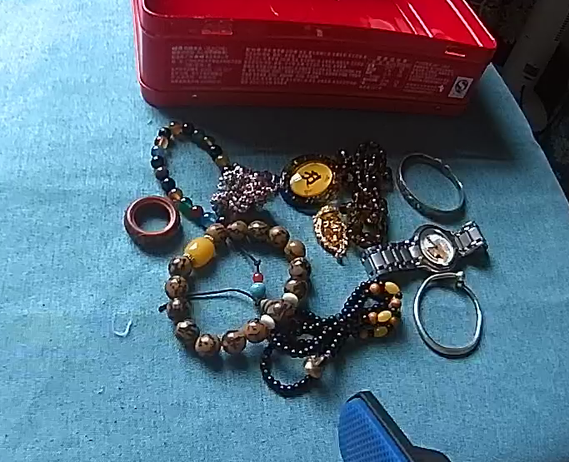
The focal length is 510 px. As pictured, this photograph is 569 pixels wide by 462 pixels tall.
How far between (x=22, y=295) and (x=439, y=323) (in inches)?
8.71

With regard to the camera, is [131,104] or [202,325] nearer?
[202,325]

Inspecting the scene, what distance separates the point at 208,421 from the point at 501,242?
220mm

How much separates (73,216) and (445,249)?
21.3 cm

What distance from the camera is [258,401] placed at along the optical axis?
226 millimetres

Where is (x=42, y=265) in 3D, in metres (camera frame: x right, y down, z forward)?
(-0.121, 0.018, 0.237)

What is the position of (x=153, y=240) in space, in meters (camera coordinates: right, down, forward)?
(-0.067, 0.005, 0.256)

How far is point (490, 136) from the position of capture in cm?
37.8

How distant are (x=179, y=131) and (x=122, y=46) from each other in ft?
0.324

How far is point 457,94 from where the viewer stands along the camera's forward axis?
362mm

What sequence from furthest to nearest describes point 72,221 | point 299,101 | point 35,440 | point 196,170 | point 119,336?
1. point 299,101
2. point 196,170
3. point 72,221
4. point 119,336
5. point 35,440

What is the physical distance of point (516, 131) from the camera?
1.284ft

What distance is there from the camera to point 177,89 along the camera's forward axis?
305 millimetres

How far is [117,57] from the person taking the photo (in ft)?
1.097

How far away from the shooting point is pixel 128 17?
364 mm

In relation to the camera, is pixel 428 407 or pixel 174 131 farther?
pixel 174 131

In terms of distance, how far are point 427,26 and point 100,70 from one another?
0.284 metres

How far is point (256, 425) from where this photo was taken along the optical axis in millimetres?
219

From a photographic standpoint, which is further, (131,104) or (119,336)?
(131,104)

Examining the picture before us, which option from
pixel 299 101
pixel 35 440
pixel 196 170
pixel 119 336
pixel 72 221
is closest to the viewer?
pixel 35 440

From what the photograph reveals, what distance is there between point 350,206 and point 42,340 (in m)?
0.181

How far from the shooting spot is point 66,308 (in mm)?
228

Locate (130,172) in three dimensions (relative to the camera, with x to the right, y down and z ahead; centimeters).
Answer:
(-8.7, -3.4, 28.1)
